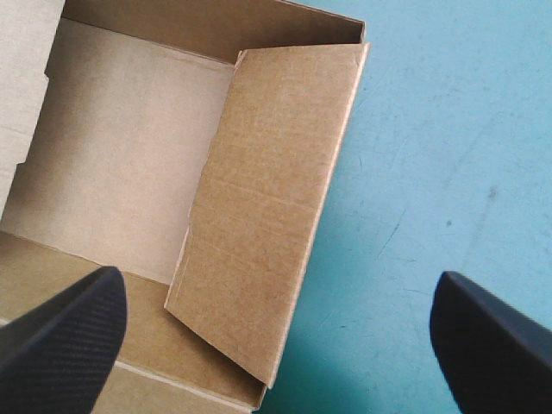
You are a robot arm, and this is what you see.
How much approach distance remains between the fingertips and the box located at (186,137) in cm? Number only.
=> 22.1
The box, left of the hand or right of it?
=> left
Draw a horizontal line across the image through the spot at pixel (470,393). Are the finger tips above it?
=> yes
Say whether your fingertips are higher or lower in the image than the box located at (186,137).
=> lower
